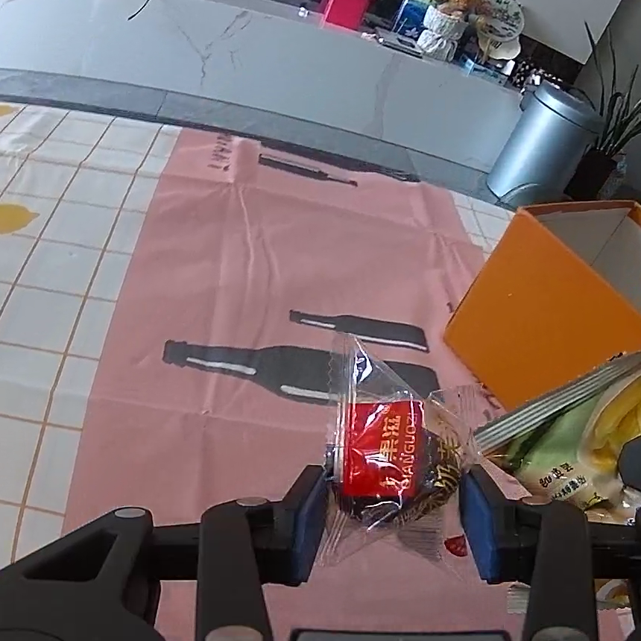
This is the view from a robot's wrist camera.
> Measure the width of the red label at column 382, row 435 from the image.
19 mm
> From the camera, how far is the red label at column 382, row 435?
142 mm
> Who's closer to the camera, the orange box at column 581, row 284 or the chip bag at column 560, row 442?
the chip bag
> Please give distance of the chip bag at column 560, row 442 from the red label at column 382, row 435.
81 mm
